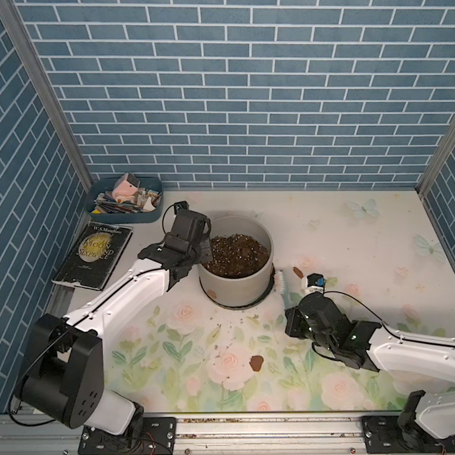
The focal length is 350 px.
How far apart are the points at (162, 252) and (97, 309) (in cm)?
17.2
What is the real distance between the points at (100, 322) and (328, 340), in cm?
43.4
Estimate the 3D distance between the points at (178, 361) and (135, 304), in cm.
39.6
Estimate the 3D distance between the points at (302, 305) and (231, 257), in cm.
28.5
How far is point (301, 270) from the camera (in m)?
1.028
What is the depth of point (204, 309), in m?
0.944
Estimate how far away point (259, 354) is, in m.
0.871
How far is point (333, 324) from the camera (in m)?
0.663
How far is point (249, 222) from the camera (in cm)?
91.5
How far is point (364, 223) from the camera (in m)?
1.164
